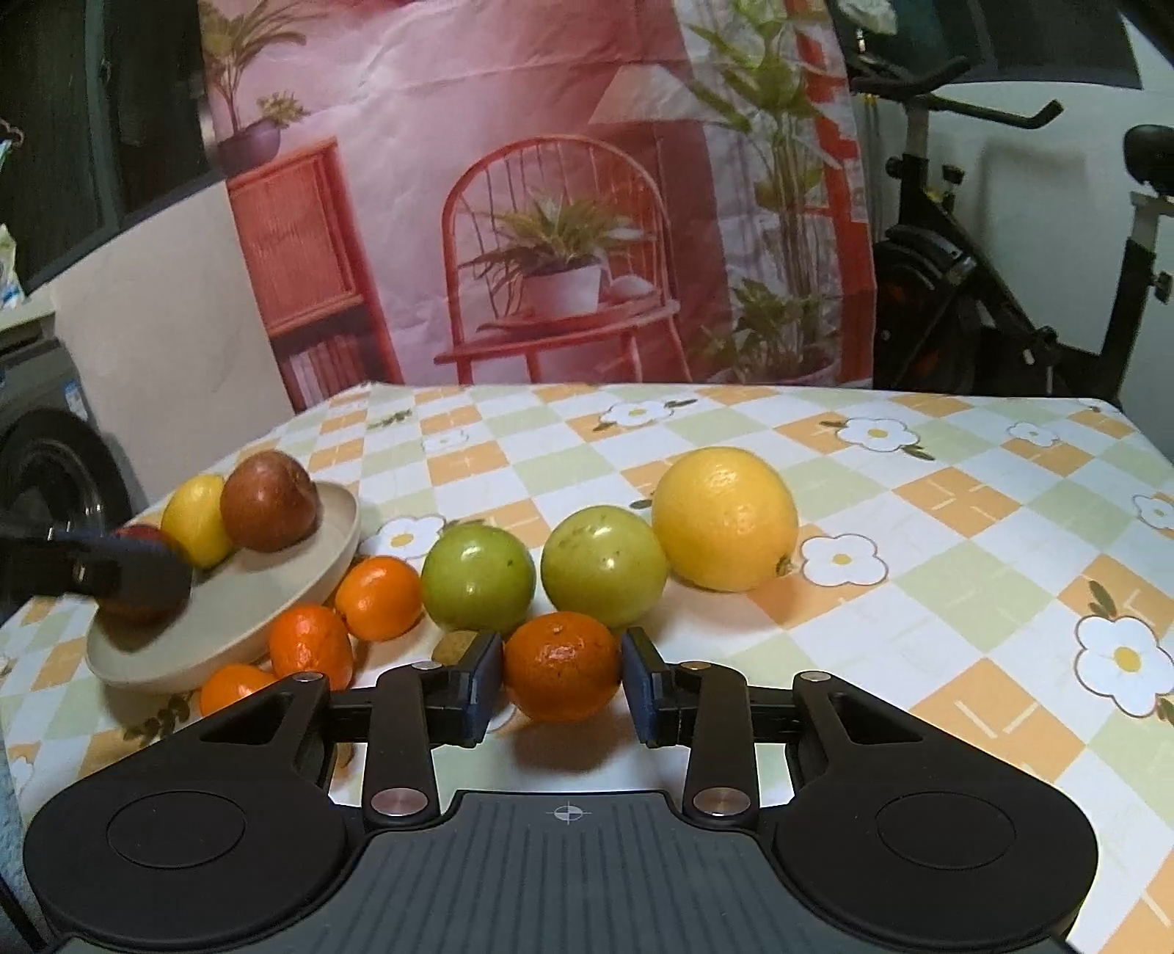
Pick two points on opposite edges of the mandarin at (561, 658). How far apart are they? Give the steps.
Physical span ≈ 3.1 cm
Edges: (561, 612), (561, 723)
Span in pixels = 723 − 612 = 111 px
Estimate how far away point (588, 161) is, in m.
0.806
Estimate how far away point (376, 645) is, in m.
0.226
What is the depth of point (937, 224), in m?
0.849
